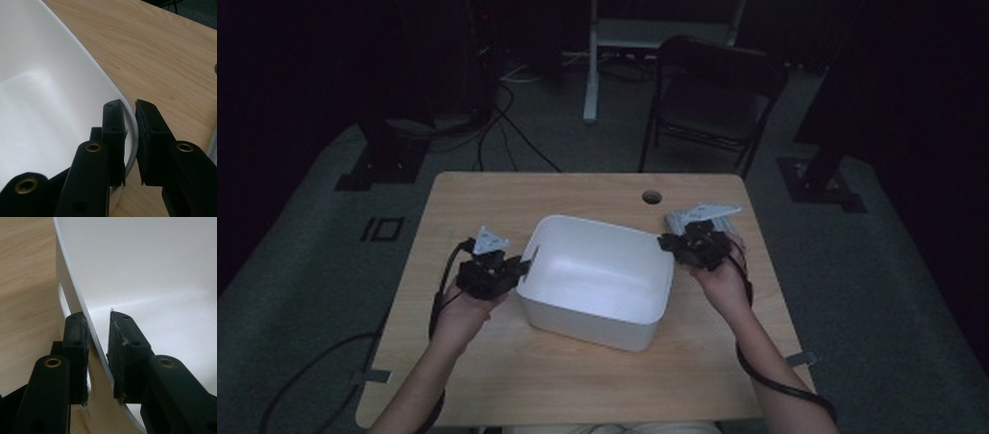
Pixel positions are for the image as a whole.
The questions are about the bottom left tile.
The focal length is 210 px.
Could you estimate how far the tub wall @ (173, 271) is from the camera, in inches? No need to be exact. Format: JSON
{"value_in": 11}
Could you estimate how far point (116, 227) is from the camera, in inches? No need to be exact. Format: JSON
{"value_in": 9}
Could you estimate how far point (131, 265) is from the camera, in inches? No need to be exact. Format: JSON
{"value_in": 10}
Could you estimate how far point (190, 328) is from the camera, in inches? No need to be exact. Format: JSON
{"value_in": 12}
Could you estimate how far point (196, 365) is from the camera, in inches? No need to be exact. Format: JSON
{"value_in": 11}
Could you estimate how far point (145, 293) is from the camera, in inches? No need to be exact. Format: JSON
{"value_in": 12}
